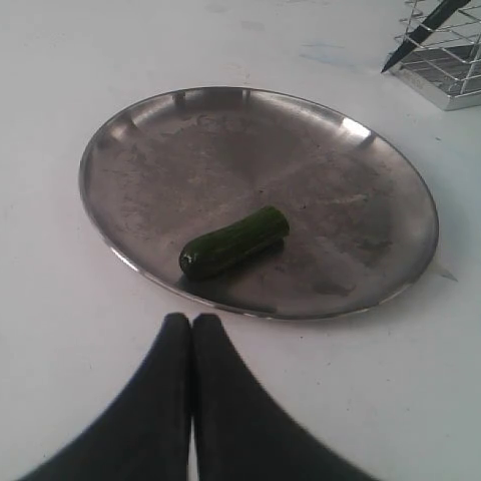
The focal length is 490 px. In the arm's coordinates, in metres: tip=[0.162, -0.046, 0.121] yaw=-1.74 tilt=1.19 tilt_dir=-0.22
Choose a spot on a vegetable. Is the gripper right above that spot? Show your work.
Vegetable: at (232, 243)
Spot straight below the gripper: below the picture
Offset right in the picture ≈ 0.044 m
Offset up in the picture ≈ 0.155 m
Picture right, in the arm's axes = (cos(yaw), sin(yaw)) = (cos(-1.74), sin(-1.74)) = (-0.168, -0.986)
Picture up, in the arm's axes = (-sin(yaw), cos(yaw)) = (0.986, -0.168)
Move = offset right × picture right + offset up × picture up = 0.044 × (-0.168, -0.986) + 0.155 × (0.986, -0.168) = (0.145, -0.069) m
Target = tip + move = (0.162, -0.046) + (0.145, -0.069) = (0.307, -0.115) m
Length of the move = √(0.145² + (-0.069)²) = 0.161 m
Lined up (within 0.02 m)? 0.161 ≥ 0.02, so no
